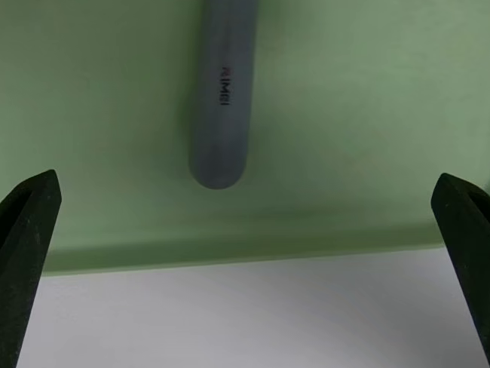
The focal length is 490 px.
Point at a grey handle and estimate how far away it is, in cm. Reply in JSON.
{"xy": [223, 112], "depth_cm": 18.1}
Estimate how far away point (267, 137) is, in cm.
20.7
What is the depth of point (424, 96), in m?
0.193
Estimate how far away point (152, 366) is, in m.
0.289
